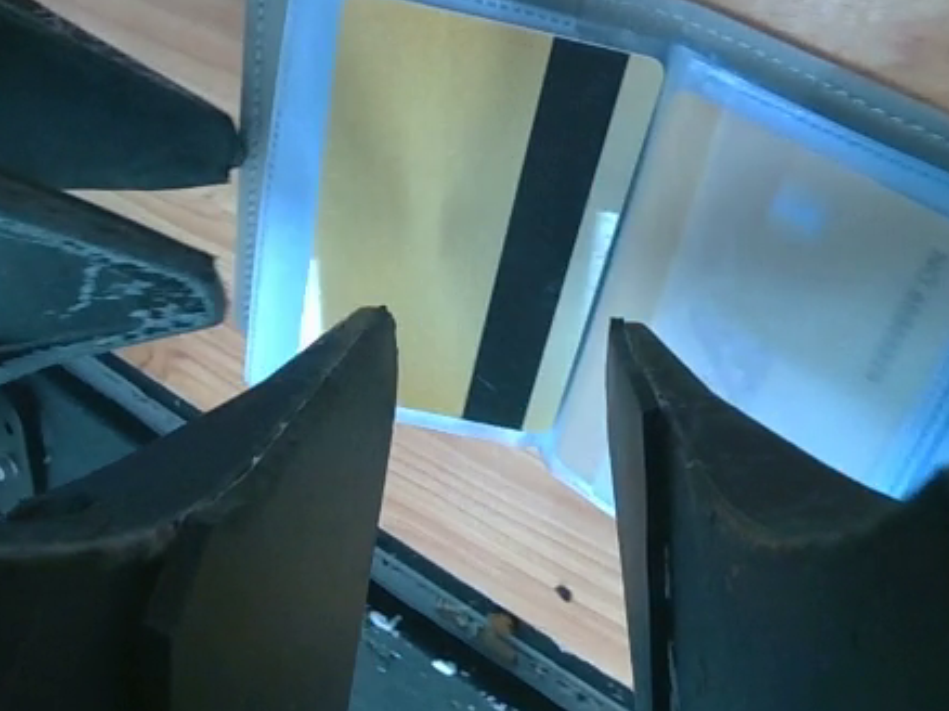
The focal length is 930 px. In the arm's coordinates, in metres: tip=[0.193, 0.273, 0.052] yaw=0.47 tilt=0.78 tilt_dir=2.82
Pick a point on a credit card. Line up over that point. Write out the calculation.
Credit card: at (460, 204)
Spot straight below the gripper: (595, 271)
Error right in the image: about -0.020 m
Error up in the image: about 0.014 m
Image right, in the arm's axes = (cos(yaw), sin(yaw)) = (cos(0.47), sin(0.47)) = (0.892, 0.453)
Image up, in the arm's axes = (-sin(yaw), cos(yaw)) = (-0.453, 0.892)
Move = error right * image right + error up * image up = -0.020 * (0.892, 0.453) + 0.014 * (-0.453, 0.892) = (-0.024, 0.003) m
Target = tip + move = (0.193, 0.273) + (-0.024, 0.003) = (0.169, 0.276) m
Length of the move = sqrt((-0.024)^2 + 0.003^2) = 0.024 m
Lined up before the move (within 0.02 m)? 0.024 >= 0.02, so no
